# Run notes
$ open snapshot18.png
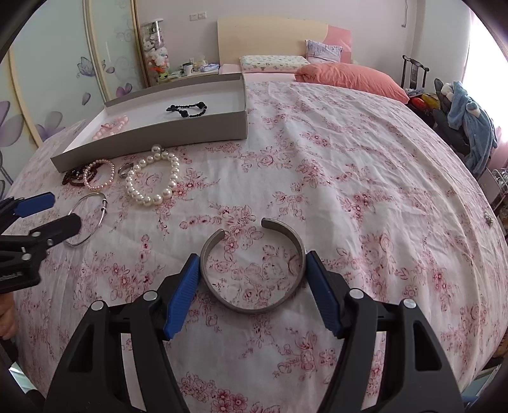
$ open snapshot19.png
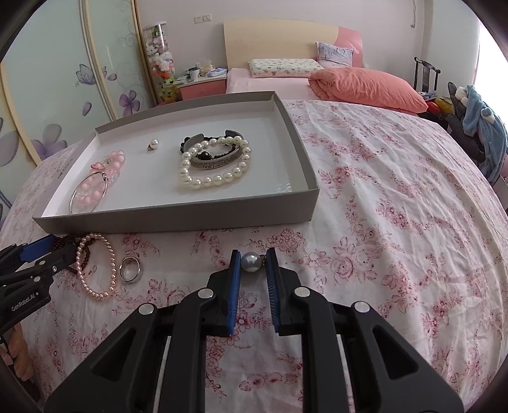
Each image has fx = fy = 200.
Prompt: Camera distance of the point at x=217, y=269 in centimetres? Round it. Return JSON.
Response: {"value_cm": 13}

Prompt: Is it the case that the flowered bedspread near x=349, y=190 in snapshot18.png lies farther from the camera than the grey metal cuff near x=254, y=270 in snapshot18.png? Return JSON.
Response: {"value": true}

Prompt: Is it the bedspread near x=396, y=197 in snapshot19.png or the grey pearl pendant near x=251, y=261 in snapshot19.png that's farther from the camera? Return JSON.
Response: {"value": "bedspread"}

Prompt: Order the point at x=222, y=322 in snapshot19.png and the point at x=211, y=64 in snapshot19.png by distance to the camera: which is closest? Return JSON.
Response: {"value": "point at x=222, y=322 in snapshot19.png"}

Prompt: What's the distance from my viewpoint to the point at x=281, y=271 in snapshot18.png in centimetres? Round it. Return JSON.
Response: {"value_cm": 12}

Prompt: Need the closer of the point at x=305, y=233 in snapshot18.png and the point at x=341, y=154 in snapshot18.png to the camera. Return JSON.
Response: {"value": "point at x=305, y=233 in snapshot18.png"}

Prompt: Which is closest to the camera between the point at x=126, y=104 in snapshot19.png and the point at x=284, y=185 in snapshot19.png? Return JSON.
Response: {"value": "point at x=284, y=185 in snapshot19.png"}

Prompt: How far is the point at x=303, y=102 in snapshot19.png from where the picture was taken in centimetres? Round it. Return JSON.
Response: {"value_cm": 30}

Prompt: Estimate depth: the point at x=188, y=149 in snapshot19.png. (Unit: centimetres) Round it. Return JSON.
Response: {"value_cm": 21}

